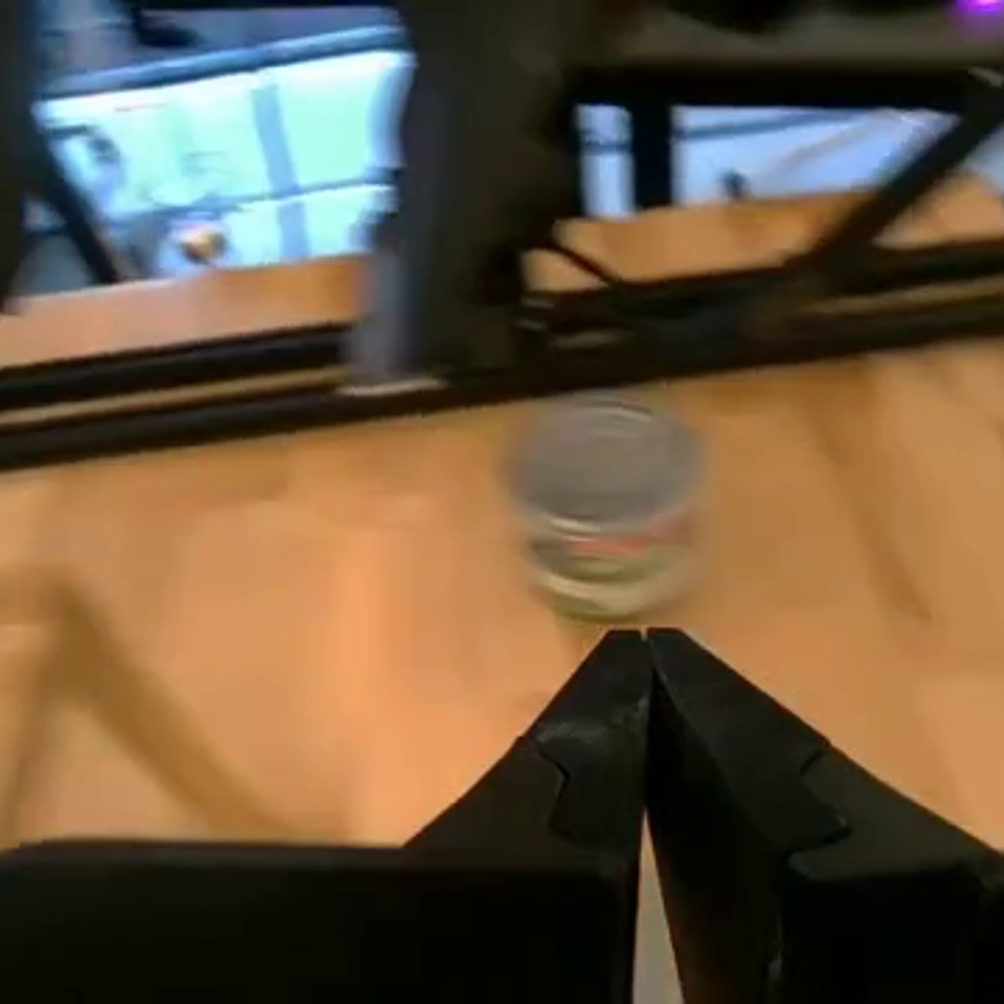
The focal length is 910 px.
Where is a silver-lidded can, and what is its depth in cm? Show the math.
Location: (606, 458)
Edges: (605, 394), (605, 617)
Size in the image = 617 − 394 = 223 px
Actual size ≈ 9.9 cm
Distance = focal length × actual size ÷ size in the image = 910 × 9.9 ÷ 223 = 40.4 cm
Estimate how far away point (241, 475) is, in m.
0.485
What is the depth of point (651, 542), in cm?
36.9
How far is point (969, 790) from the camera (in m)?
0.336
